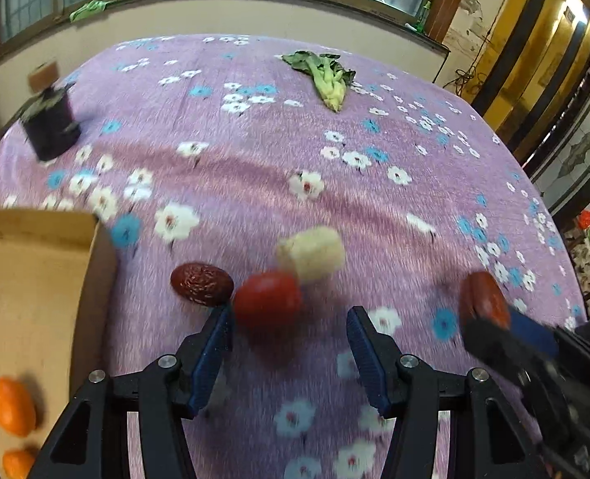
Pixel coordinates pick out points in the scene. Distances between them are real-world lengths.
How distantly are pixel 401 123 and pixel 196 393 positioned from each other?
338 mm

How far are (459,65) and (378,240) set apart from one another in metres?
1.48

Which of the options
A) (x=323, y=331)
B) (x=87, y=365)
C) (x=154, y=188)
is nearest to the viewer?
(x=87, y=365)

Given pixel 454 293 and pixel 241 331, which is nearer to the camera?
pixel 241 331

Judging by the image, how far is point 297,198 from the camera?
16.8cm

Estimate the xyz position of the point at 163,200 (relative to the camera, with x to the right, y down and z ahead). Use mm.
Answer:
(-80, -24, 140)

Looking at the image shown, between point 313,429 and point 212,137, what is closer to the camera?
point 313,429

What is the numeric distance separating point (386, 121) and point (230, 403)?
0.32 metres

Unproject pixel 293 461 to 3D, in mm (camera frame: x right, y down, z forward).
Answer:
(0, 107, 89)

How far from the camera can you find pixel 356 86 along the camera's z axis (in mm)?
328

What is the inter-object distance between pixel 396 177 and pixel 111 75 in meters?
0.41

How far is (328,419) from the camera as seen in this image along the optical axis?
10.4cm

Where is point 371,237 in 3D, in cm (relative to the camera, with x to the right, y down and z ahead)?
(5.1, -0.1, 16.7)

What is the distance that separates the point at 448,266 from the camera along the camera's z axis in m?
0.16

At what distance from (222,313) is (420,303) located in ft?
0.41

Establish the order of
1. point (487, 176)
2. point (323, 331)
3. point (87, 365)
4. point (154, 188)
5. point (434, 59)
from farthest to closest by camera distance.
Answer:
1. point (434, 59)
2. point (487, 176)
3. point (154, 188)
4. point (323, 331)
5. point (87, 365)

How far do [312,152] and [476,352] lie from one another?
18.7cm

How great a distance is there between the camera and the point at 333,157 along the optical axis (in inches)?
8.26

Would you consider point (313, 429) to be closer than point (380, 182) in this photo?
Yes

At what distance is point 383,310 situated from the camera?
0.467 feet

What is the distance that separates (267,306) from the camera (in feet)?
0.36

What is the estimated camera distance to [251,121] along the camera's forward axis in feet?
0.71

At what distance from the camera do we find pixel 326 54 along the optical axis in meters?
0.33
